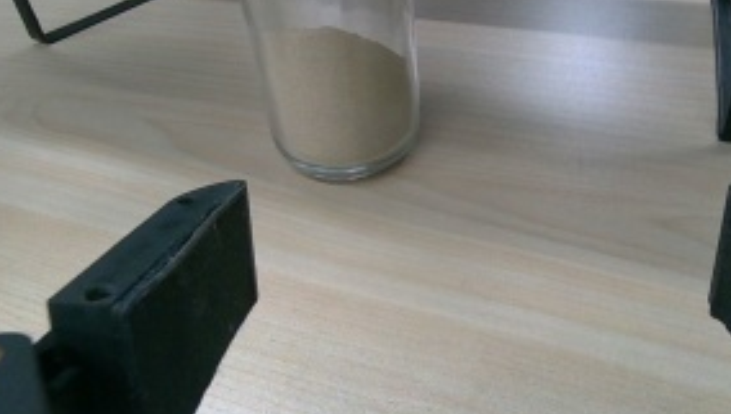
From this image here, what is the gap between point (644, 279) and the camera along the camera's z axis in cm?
21.9

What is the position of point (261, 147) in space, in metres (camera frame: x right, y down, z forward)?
(-0.057, -0.034, 0.321)

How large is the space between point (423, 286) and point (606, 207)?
9.9 centimetres

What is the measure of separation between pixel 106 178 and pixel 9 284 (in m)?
0.076

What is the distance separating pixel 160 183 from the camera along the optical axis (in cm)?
30.1

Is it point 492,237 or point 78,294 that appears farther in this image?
point 492,237

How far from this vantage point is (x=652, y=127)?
308 millimetres

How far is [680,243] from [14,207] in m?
0.318

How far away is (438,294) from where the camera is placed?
0.224 meters

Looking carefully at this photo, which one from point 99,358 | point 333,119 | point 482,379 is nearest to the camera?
point 99,358

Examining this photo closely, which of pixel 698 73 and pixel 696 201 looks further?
pixel 698 73

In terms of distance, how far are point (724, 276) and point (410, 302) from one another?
0.464ft

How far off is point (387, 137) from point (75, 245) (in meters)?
0.150

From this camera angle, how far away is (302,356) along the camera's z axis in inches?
8.19

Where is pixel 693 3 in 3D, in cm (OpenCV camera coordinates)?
(28.7, -17.8, 45.0)

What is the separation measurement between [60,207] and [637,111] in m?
0.320

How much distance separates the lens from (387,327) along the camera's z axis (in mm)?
213

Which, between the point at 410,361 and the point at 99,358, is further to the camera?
the point at 410,361

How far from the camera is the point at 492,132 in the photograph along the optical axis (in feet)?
1.034

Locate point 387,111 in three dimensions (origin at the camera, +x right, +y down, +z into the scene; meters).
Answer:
(0.011, -0.046, 0.271)

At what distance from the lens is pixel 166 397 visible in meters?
0.073

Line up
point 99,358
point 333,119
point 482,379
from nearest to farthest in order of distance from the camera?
point 99,358
point 482,379
point 333,119

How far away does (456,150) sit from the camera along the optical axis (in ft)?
0.993
